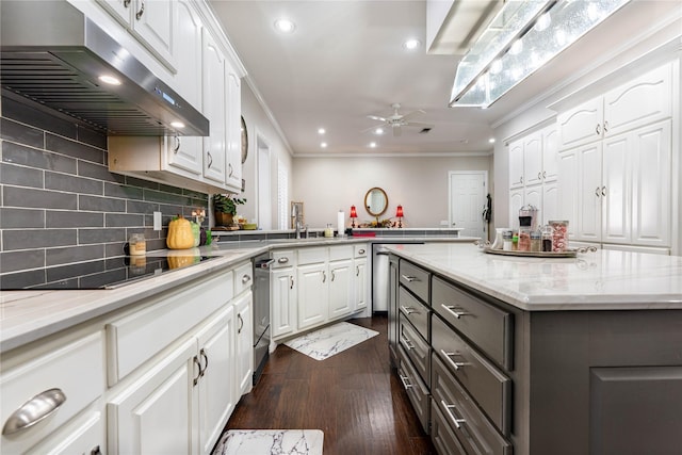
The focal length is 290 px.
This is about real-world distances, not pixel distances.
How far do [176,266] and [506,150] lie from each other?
4921 millimetres

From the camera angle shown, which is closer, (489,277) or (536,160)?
(489,277)

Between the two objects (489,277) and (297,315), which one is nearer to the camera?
(489,277)

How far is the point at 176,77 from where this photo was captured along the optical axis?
1488 millimetres

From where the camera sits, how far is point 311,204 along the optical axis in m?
6.88

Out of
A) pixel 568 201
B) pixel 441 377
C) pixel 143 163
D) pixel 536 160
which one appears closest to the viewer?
pixel 441 377

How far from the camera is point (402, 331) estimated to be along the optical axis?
5.93ft

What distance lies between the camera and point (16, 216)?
3.26 feet

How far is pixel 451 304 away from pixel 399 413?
3.19ft

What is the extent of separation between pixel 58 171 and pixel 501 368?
5.49 feet

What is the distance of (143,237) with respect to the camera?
1566 mm

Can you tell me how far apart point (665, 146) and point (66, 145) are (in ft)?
11.8

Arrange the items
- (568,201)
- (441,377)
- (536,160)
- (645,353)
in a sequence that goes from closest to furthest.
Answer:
1. (645,353)
2. (441,377)
3. (568,201)
4. (536,160)

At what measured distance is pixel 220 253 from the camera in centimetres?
165

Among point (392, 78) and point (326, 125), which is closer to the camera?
point (392, 78)

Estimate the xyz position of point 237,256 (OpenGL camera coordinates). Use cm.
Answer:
(-53, -15, -150)

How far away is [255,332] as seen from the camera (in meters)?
1.89

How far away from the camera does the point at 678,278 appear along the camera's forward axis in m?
0.78

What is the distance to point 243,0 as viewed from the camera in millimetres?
2098

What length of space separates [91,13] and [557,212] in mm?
4043

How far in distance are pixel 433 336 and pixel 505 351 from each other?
0.55 m

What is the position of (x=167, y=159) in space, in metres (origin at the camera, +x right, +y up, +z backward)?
(-0.86, 0.34, -1.46)

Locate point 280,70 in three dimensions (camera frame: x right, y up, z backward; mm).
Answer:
(-637, 1658, -3121)
